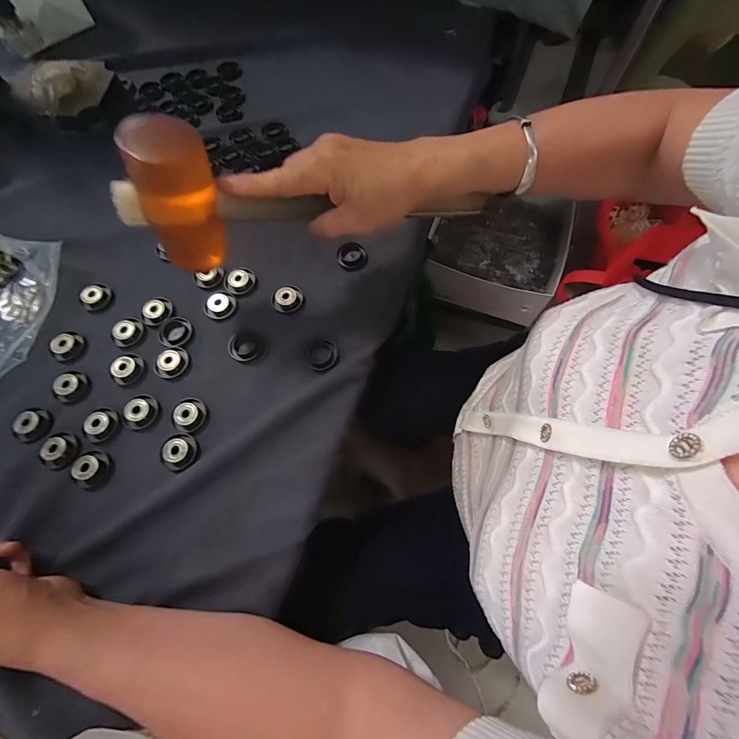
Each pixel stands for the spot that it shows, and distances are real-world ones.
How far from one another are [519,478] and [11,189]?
66.3cm

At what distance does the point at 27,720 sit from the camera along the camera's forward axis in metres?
0.27

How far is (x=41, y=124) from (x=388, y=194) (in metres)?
0.53

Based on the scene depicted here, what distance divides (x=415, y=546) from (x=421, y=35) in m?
0.94

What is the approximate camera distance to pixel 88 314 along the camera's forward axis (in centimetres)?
39.9

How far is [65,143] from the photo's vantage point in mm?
481

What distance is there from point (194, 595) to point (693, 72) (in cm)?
160.7

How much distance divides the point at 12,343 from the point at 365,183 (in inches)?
16.18

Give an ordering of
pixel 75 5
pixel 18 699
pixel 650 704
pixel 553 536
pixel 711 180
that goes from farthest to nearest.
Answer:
pixel 75 5, pixel 18 699, pixel 711 180, pixel 553 536, pixel 650 704

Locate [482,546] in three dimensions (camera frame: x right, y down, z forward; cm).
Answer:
(8.1, 12.6, 26.1)

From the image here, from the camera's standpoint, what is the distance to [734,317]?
0.546 feet

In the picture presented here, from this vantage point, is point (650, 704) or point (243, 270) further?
point (243, 270)

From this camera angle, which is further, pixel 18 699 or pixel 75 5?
pixel 75 5

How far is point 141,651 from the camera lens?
25.5 cm

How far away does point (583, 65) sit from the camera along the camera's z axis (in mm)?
1146

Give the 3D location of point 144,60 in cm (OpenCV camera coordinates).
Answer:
(-34.0, -46.8, 55.4)

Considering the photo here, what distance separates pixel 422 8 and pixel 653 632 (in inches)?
36.66

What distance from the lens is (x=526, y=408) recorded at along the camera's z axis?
276 millimetres

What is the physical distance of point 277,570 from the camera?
0.30 meters

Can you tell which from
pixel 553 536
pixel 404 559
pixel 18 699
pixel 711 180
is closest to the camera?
pixel 553 536

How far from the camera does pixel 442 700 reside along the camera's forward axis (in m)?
0.23

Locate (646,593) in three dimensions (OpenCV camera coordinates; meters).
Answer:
(0.118, 0.095, 0.155)

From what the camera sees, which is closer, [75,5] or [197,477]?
[197,477]
